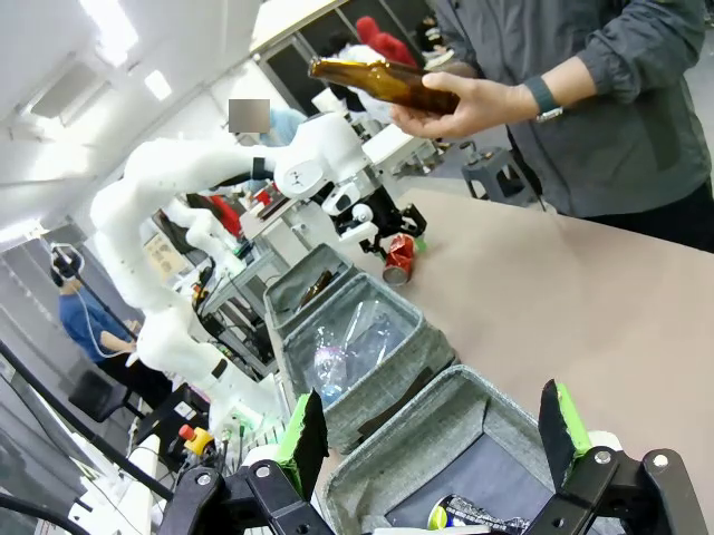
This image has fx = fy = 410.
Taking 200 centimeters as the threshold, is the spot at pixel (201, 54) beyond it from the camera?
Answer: Yes.
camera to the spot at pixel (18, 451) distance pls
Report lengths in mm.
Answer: 2284
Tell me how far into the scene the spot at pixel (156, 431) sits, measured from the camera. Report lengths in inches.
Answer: 82.4
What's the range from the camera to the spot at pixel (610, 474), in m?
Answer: 0.071
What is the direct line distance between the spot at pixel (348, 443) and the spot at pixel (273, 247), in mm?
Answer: 2300
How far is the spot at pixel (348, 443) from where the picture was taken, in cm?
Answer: 52.3
